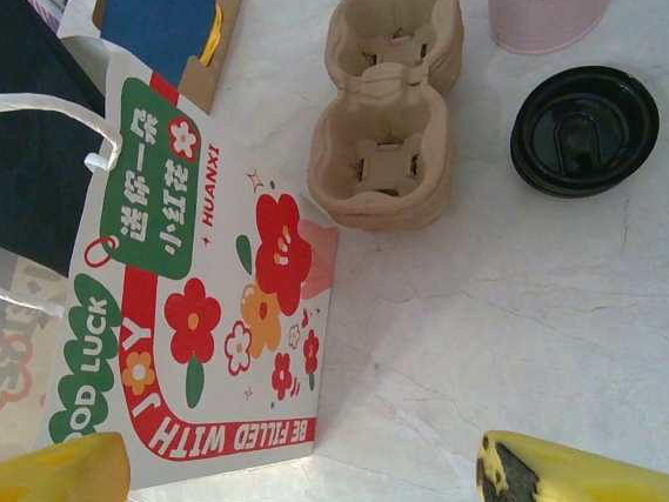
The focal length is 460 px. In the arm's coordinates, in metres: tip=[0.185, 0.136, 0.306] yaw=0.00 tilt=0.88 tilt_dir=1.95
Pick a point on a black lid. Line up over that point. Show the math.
Black lid: at (588, 124)
Going straight down, the gripper lands at: (463, 443)
Gap right in the picture ≈ 0.121 m
Gap up in the picture ≈ 0.224 m
Picture right, in the arm's axes = (cos(yaw), sin(yaw)) = (cos(0.00), sin(0.00)) = (1.000, 0.000)
Picture up, in the arm's axes = (-sin(yaw), cos(yaw)) = (0.000, 1.000)
Move = gap right × picture right + gap up × picture up = 0.121 × (1.000, 0.000) + 0.224 × (0.000, 1.000) = (0.121, 0.224) m
Goal = tip + move = (0.185, 0.136) + (0.121, 0.224) = (0.306, 0.360) m
Distance to move = √(0.121² + 0.224²) = 0.255 m
Lined up already (within 0.02 m)? 0.255 ≥ 0.02, so no
